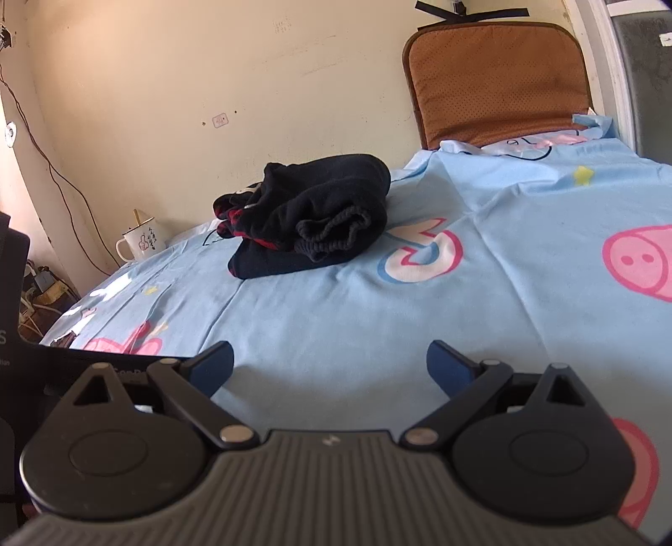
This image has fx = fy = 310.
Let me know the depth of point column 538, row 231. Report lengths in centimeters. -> 20.6 centimeters
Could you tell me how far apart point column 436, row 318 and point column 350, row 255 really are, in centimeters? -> 11.2 centimeters
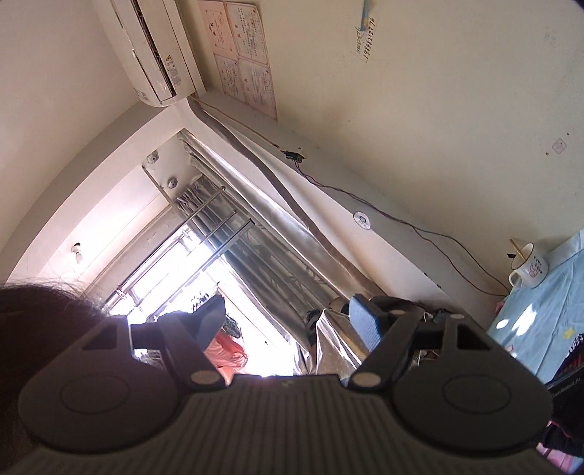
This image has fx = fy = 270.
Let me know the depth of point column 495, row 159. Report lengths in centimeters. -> 46.4 centimeters
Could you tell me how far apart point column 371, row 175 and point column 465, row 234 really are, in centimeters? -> 37.6 centimeters
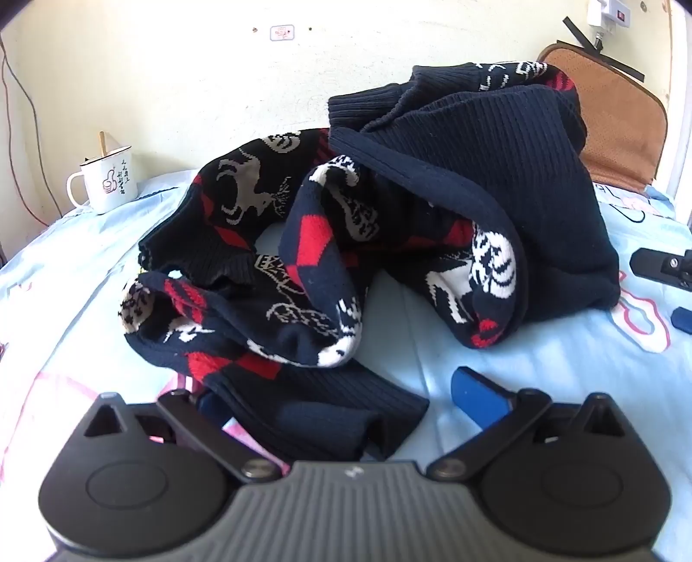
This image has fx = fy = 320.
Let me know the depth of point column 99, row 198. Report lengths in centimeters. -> 34.0 centimeters
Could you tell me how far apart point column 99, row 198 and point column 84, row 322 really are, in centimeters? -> 28.6 centimeters
